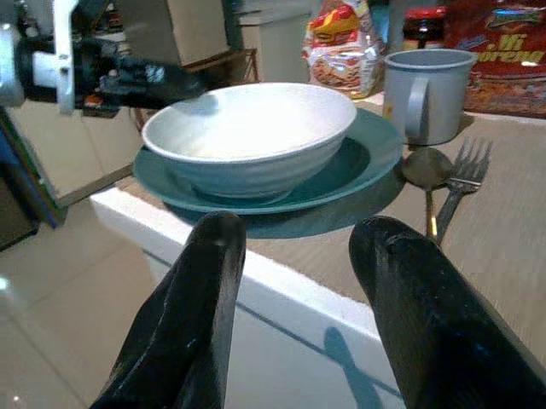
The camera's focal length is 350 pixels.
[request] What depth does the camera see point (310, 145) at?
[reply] 22.1 cm
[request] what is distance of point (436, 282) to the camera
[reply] 6.7 cm
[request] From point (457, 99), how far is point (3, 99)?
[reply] 37.5 cm
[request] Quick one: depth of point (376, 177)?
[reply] 23.7 cm
